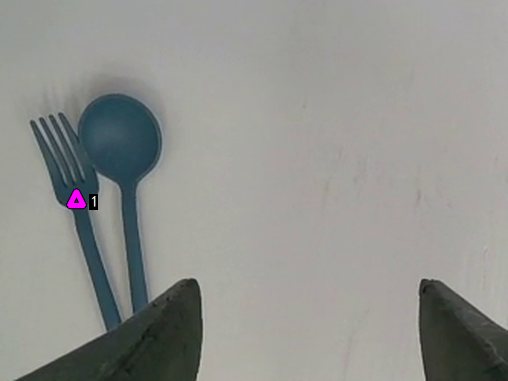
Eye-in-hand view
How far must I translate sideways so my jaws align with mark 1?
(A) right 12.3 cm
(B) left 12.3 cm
B
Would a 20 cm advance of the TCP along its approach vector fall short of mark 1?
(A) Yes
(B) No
B
